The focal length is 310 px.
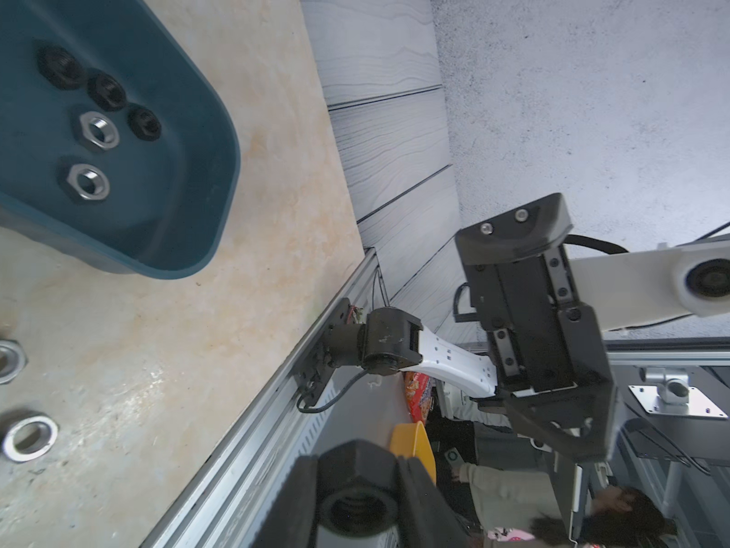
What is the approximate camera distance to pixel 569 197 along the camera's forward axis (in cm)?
63.1

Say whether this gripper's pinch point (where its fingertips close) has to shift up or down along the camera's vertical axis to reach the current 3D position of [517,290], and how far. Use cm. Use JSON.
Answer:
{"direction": "up", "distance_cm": 4.4}

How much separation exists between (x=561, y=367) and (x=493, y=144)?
52.8 centimetres

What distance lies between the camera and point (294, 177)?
1.570 feet

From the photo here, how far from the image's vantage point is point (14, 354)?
16.8 centimetres

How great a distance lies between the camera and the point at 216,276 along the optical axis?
317mm

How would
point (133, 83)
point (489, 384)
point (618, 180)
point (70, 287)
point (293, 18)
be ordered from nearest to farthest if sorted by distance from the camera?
point (70, 287) → point (133, 83) → point (489, 384) → point (293, 18) → point (618, 180)

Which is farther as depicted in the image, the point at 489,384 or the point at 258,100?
the point at 489,384

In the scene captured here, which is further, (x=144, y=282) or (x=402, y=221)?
(x=402, y=221)

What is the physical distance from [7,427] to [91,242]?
0.381ft

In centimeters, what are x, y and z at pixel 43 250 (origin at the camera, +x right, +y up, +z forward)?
(-21.1, 1.4, 19.0)

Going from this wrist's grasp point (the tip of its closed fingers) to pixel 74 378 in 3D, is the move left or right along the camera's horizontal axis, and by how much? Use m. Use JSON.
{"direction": "left", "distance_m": 0.195}

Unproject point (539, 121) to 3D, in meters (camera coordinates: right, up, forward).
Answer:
(0.317, 0.260, 0.596)

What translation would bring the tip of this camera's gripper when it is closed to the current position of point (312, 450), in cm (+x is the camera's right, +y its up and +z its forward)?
(-7.4, -18.9, 34.6)

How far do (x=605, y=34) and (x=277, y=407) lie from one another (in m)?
0.728

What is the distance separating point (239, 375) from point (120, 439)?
12.4 cm

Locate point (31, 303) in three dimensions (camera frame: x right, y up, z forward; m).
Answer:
(-0.211, -0.018, 0.182)

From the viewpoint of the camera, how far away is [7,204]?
13.5 centimetres

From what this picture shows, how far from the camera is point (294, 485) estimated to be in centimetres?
7.3

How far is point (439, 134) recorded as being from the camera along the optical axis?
25.65 inches

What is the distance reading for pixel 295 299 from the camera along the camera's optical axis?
1.459ft

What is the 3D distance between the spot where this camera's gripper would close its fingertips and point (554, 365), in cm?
17.6

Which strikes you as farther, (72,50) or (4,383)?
(72,50)

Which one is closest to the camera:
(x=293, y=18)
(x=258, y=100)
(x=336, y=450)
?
(x=336, y=450)

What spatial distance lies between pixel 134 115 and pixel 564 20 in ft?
2.099

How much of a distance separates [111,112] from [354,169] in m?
0.526

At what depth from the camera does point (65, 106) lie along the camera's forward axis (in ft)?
0.688
